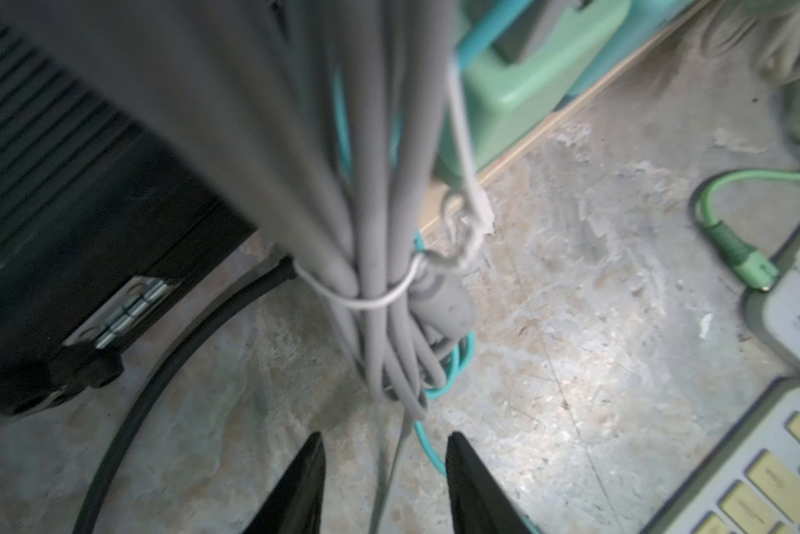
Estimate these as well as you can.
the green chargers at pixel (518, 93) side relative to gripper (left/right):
right
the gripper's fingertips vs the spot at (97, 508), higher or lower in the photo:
higher
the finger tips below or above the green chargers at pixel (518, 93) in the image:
below
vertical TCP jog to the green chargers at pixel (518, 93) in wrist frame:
up by 4 in
